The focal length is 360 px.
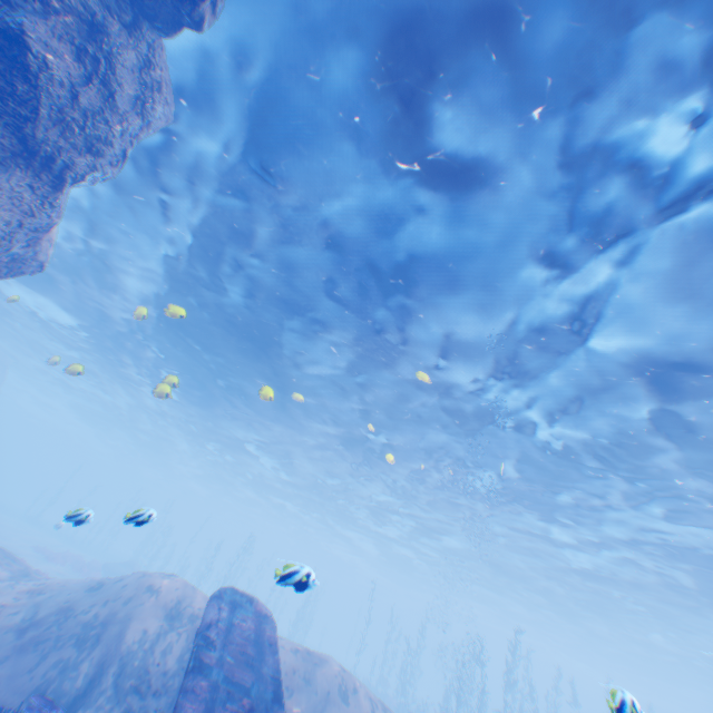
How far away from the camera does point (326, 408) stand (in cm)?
1975

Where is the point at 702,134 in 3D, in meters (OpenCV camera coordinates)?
(5.98, -3.84, 6.16)

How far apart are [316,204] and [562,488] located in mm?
16897

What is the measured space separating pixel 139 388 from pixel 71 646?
24602 mm

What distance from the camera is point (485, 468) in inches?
727

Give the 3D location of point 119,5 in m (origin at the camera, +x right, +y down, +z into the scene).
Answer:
(-4.41, -6.55, 6.64)

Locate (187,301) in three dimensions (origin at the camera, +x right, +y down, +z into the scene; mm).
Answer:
(-7782, -2543, 16438)

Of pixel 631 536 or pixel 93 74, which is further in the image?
pixel 631 536

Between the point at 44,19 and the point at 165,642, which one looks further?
the point at 165,642

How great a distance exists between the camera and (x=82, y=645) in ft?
27.3

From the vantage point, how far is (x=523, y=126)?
275 inches

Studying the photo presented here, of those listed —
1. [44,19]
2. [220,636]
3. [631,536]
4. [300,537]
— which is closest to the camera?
[44,19]

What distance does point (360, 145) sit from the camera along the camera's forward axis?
836 centimetres

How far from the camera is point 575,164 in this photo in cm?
714

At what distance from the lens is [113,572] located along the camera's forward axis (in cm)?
2978

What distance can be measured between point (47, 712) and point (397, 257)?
1233 centimetres

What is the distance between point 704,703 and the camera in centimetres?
4616

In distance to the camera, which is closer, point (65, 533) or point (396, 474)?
point (396, 474)

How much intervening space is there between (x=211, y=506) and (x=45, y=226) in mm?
82567

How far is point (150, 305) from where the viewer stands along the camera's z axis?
1805 cm

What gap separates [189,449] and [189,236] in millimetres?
34332

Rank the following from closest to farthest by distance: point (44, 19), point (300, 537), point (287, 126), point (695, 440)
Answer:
point (44, 19), point (287, 126), point (695, 440), point (300, 537)

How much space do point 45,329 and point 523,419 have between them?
108ft
